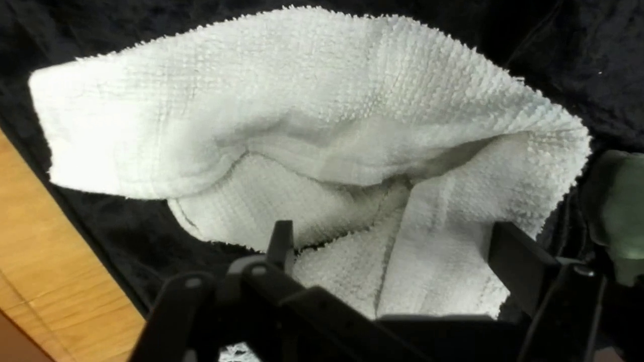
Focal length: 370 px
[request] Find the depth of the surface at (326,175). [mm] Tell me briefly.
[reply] It's about 179 mm away.
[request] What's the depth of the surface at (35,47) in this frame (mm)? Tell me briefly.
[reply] Depth: 193 mm.
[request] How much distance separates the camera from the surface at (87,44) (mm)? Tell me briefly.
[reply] That's 195 mm.
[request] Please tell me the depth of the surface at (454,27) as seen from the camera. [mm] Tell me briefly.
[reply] Depth: 210 mm.
